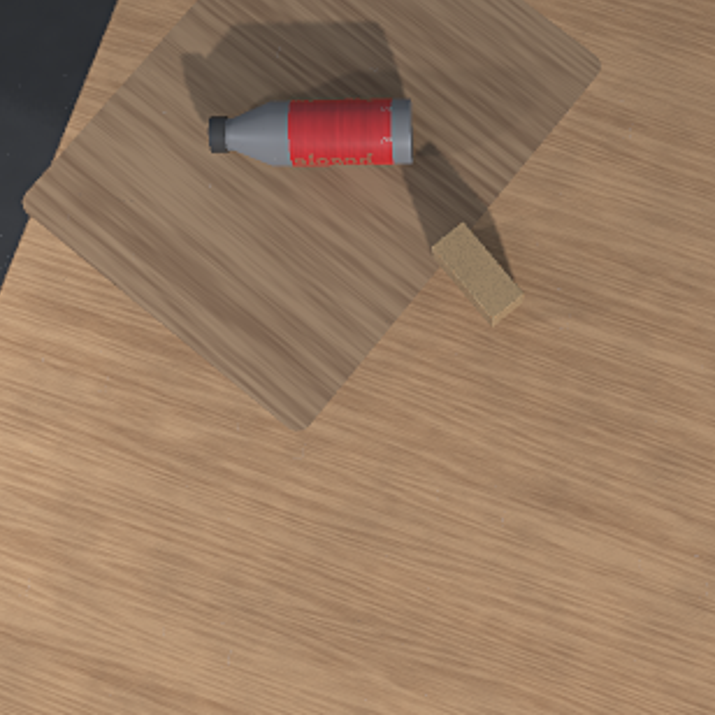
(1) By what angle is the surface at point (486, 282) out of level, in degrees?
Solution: 0
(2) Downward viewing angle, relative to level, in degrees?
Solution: 82
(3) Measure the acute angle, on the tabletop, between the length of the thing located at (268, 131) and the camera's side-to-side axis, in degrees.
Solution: 0
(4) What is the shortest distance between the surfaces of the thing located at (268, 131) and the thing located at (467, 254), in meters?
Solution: 0.067
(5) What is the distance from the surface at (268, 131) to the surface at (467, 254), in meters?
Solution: 0.188
